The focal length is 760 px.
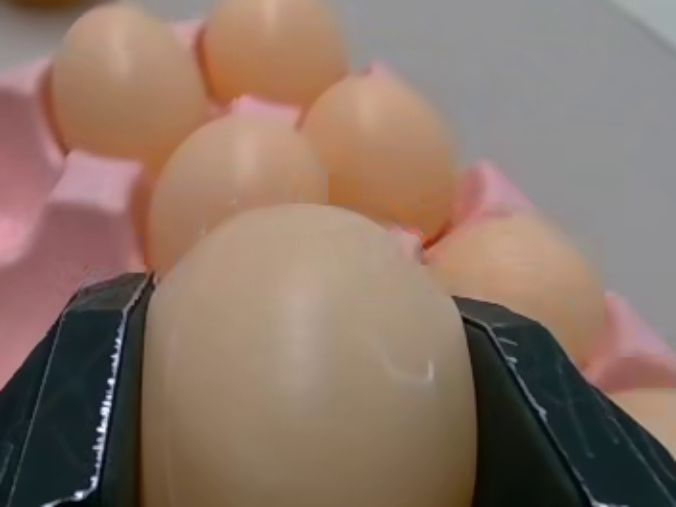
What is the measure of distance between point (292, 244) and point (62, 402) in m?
0.030

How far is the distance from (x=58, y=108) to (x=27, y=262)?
0.040 metres

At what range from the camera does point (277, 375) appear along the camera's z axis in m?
0.071

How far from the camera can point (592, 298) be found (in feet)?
0.581

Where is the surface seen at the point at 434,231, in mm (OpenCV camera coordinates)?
(24, -6, 197)

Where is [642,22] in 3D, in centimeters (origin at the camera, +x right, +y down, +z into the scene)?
(12.7, -9.8, 34.2)

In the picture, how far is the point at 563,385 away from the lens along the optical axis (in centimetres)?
7.5

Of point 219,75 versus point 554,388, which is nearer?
point 554,388

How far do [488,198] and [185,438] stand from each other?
150 mm

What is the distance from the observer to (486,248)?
17.1 centimetres

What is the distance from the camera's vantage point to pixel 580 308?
0.174 m

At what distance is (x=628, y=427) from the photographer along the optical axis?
7.2cm

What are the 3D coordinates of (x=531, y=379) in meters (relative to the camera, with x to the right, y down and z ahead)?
(0.018, 0.012, 0.076)

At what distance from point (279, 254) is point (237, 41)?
0.453ft

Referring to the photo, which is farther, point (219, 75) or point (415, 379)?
point (219, 75)

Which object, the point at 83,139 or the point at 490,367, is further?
the point at 83,139

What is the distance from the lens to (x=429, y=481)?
0.241 feet

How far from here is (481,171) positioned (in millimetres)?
218

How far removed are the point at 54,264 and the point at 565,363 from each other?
0.125m

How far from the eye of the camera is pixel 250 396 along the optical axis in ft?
0.230
